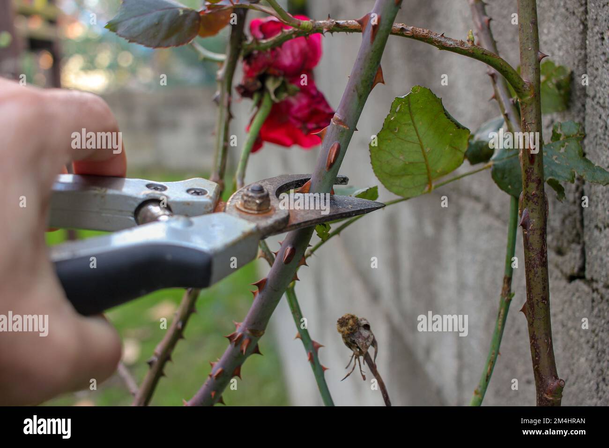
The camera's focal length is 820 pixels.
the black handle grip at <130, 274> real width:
2 centimetres
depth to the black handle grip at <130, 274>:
30 centimetres
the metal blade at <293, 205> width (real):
2 centimetres
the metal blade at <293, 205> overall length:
7 centimetres
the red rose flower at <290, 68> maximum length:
8 centimetres
